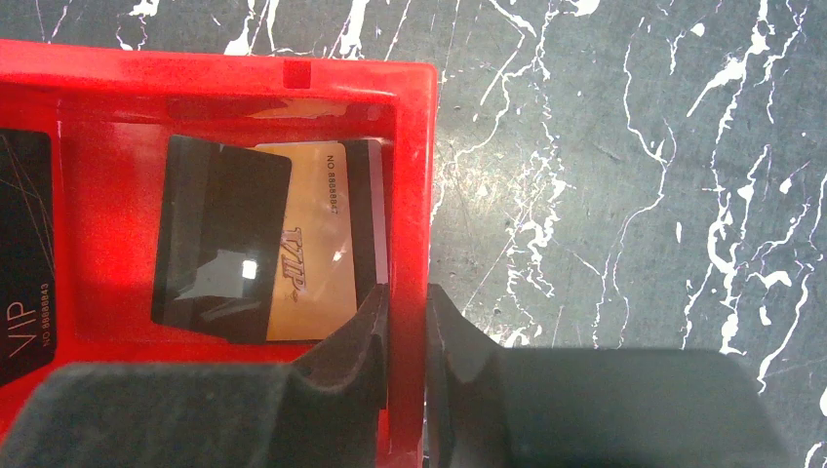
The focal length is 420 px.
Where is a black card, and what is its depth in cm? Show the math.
Position in the image: (26, 234)
Edges: (28, 132), (28, 372)
Apparent size = 372 - 132 = 240 px
Real size ≈ 8.8 cm
Distance = focal length × real size / apparent size = 420 × 8.8 / 240 = 15.4 cm
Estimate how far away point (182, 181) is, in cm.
17.8
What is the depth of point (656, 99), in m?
0.20
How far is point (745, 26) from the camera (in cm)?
19.7
